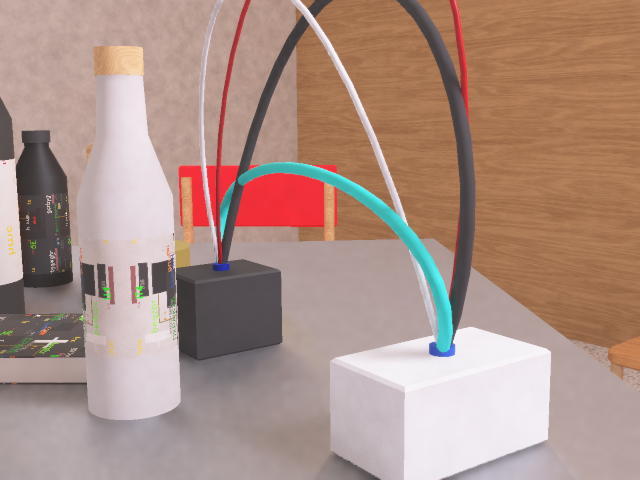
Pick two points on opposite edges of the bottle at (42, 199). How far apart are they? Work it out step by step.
Physical size ≈ 17.1 cm
Edge pixels: (38, 130), (49, 286)
Size in pixels = sqrt((49 - 38)^2 + (286 - 130)^2) = 156 px
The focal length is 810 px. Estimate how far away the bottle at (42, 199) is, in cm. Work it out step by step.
Distance from the camera = focal length * physical size / size in pixels = 810 * 17.1 / 156 = 88.8 cm
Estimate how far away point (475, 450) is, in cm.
43.4
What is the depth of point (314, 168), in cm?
51.4
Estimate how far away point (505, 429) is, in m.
0.45
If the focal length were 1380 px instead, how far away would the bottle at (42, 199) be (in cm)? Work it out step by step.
Distance from the camera = focal length * physical size / size in pixels = 1380 * 17.1 / 156 = 151.3 cm
